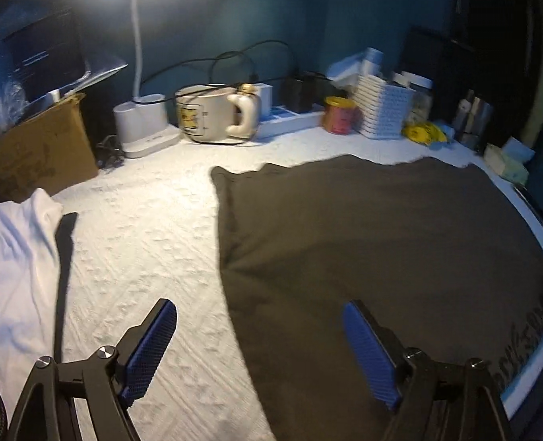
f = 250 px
Input: Which is closer: the spot at x=203, y=419, the spot at x=229, y=293?
A) the spot at x=229, y=293 B) the spot at x=203, y=419
Output: B
Input: Which one's further back, the spot at x=322, y=86 or the spot at x=367, y=410?
A) the spot at x=322, y=86 B) the spot at x=367, y=410
Output: A
Input: Compute the depth of the spot at x=71, y=111 in camera coordinates.
A) 9.9 cm B) 20.2 cm C) 41.1 cm D) 4.9 cm
Output: B
Input: From the camera, how far is the spot at x=406, y=253?
A) 5.1 cm B) 10.3 cm C) 2.5 cm D) 20.9 cm
Output: D
